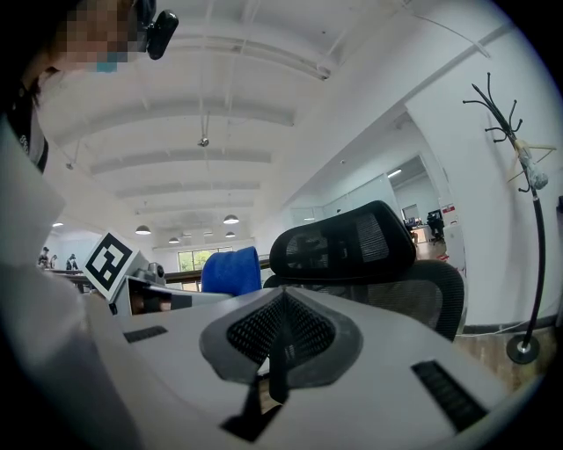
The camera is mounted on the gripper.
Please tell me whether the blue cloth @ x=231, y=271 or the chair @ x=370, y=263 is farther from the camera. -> chair
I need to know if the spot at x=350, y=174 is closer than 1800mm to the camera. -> no
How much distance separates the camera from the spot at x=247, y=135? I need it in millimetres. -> 2732
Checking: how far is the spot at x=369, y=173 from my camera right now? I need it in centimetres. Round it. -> 303
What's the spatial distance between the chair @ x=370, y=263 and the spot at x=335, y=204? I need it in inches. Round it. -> 172
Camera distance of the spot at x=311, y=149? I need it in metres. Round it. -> 2.10
